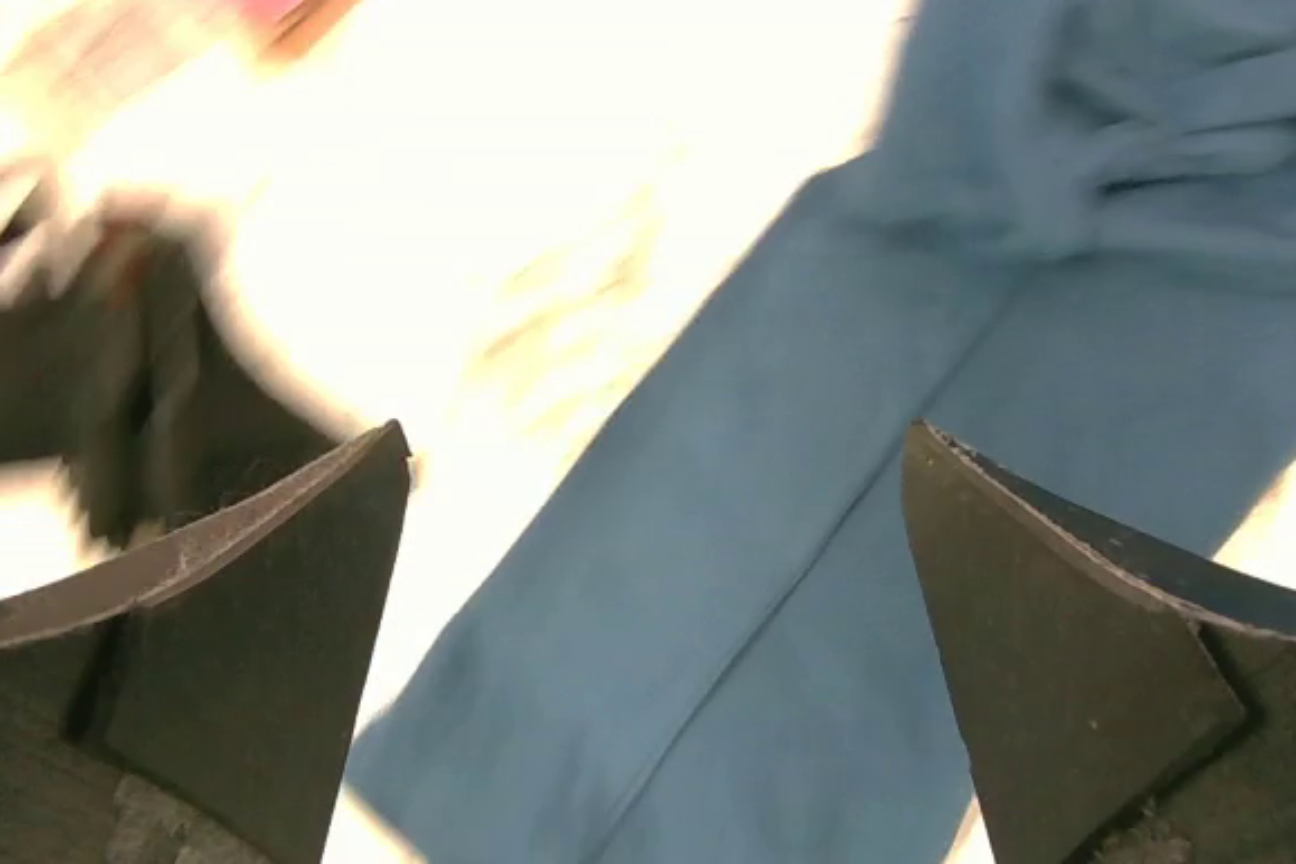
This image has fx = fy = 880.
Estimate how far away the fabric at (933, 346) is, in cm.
33.9
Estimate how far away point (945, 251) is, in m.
0.365
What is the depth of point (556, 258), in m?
0.418
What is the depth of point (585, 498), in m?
0.381
